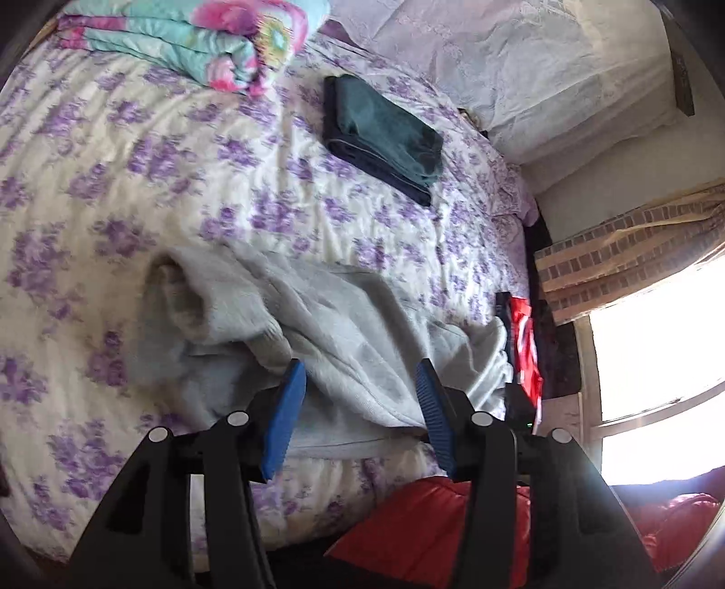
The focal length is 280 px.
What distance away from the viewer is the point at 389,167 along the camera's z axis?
455 millimetres

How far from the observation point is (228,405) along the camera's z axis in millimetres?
191

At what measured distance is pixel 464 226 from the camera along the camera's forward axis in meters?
0.677

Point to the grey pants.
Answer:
[344, 344]

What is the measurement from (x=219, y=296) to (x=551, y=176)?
1.190 m

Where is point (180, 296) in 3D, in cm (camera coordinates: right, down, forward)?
(-12.7, 0.0, 16.7)

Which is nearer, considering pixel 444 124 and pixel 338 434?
pixel 338 434

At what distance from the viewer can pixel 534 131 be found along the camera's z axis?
66.1 centimetres

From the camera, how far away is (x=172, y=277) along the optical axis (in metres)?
0.170

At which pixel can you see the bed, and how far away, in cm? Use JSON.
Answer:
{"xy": [135, 181], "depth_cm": 18.0}

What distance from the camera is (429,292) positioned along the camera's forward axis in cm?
46.0

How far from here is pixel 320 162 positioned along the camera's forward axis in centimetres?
37.1

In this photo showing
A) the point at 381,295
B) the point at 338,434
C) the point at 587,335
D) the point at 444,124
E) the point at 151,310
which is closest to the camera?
the point at 151,310

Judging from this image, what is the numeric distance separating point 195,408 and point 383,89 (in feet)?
2.364

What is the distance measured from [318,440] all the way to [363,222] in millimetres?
296

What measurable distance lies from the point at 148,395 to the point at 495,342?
0.495 meters

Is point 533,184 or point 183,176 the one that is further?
point 533,184

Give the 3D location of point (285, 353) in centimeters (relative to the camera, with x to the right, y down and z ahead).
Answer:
(-5.4, 4.0, 19.2)

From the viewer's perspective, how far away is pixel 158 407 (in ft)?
0.521
